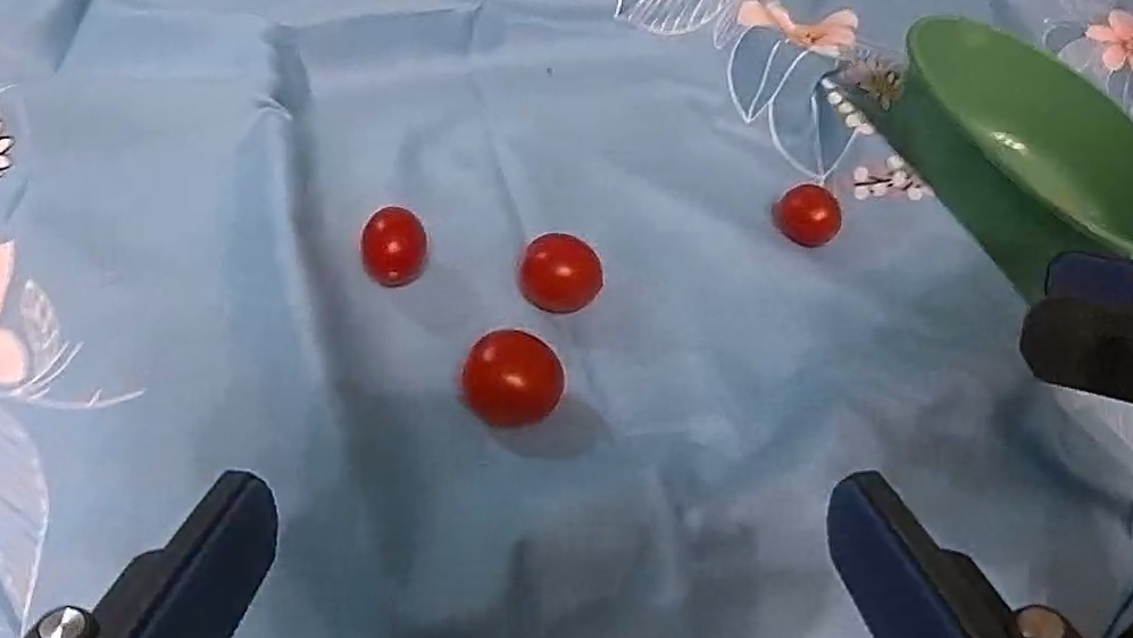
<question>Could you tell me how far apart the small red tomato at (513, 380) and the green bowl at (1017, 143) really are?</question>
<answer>The real-world distance between the small red tomato at (513, 380) and the green bowl at (1017, 143) is approximately 0.387 meters.</answer>
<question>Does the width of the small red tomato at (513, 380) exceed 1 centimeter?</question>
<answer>yes</answer>
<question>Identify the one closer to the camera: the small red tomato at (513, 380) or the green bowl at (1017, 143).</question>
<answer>Looking at the small red tomato at (513, 380) and the green bowl at (1017, 143), what sits nearer the lens is the small red tomato.</answer>
